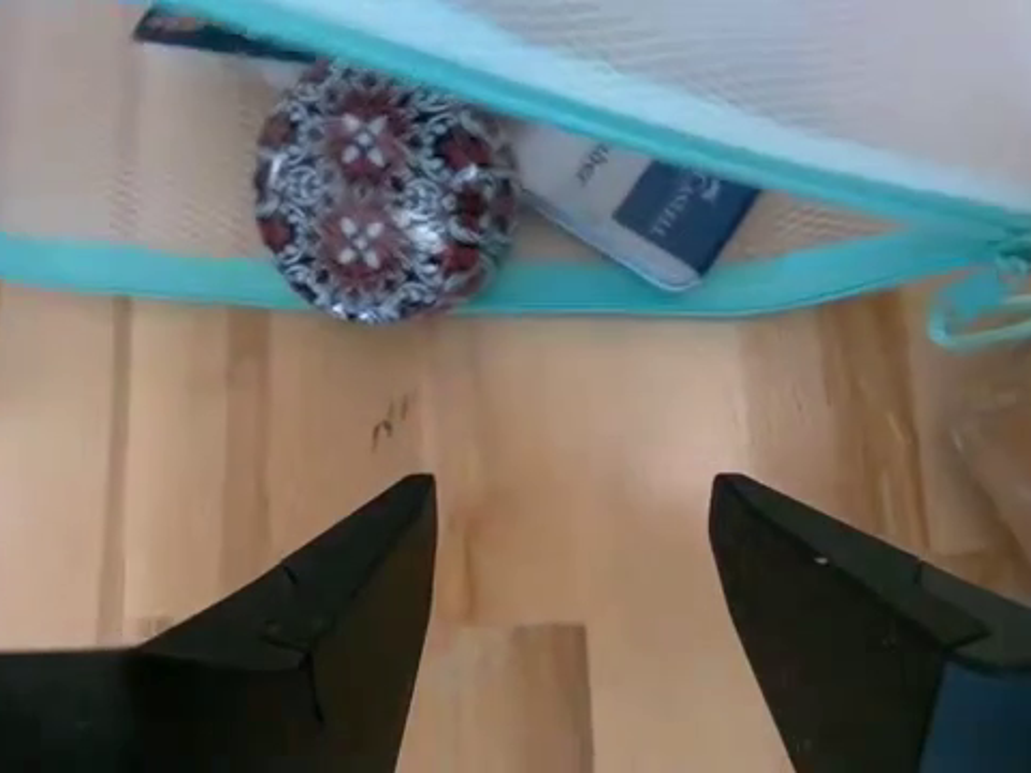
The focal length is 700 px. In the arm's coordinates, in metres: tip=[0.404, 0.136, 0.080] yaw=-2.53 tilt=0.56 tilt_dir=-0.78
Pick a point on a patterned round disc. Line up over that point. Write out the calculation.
Patterned round disc: pixel (387, 190)
Spot straight below the gripper: (588, 513)
Gap right in the picture ≈ -0.045 m
Gap up in the picture ≈ 0.074 m
Picture right, in the arm's axes = (cos(yaw), sin(yaw)) = (cos(-2.53), sin(-2.53)) = (-0.819, -0.574)
Picture up, in the arm's axes = (-sin(yaw), cos(yaw)) = (0.574, -0.819)
Move = gap right × picture right + gap up × picture up = -0.045 × (-0.819, -0.574) + 0.074 × (0.574, -0.819) = (0.079, -0.035) m
Goal = tip + move = (0.404, 0.136) + (0.079, -0.035) = (0.483, 0.101) m
Length of the move = √(0.079² + (-0.035)²) = 0.086 m
Lined up before the move (within 0.02 m)? 0.086 ≥ 0.02, so no
